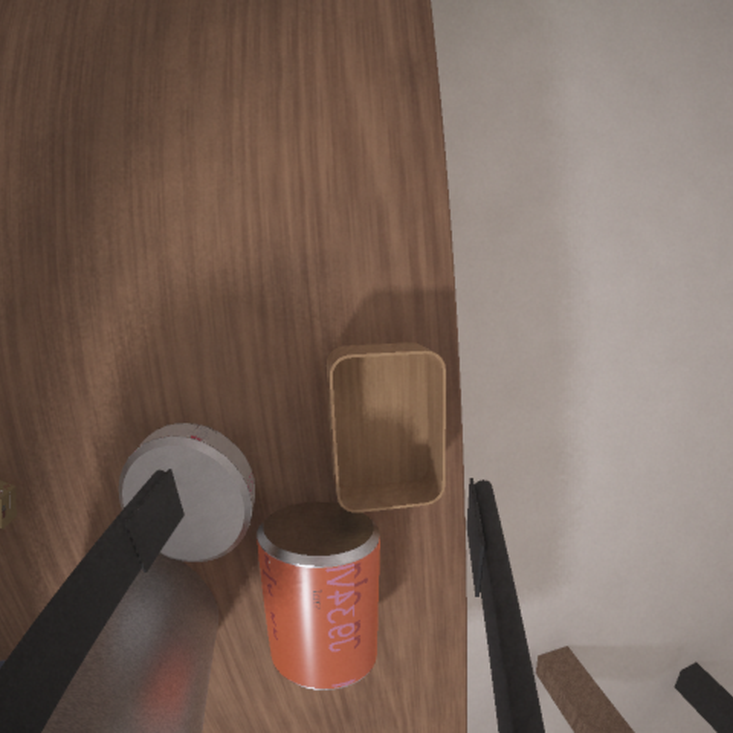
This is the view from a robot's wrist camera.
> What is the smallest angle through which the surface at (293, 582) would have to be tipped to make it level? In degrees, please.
25 degrees.
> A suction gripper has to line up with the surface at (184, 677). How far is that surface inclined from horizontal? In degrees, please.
90 degrees.
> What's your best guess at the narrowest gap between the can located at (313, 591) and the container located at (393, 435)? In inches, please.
0.3in.
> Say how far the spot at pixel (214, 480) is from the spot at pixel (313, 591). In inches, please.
3.3in.
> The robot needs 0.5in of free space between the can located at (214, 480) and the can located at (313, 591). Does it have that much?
Nope.
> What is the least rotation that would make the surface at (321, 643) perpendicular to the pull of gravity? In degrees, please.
3 degrees.
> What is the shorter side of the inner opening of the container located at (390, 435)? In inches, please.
2.4in.
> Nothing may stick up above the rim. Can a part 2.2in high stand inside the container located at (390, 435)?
Nope.
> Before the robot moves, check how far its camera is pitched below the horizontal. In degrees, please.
77 degrees.
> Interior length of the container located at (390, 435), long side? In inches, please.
3.6in.
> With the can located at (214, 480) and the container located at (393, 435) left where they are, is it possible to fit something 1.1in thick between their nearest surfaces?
Yep.
